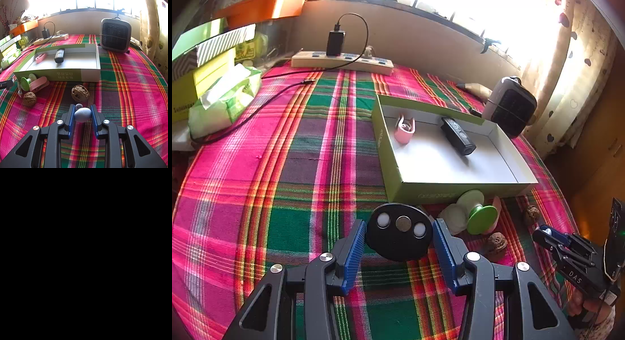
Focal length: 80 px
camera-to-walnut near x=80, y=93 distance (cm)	12.5
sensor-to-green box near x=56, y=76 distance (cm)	16.4
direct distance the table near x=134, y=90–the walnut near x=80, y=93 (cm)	12.1
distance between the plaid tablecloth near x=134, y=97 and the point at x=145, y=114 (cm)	4.5
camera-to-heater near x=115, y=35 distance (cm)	22.5
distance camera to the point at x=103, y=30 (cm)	23.4
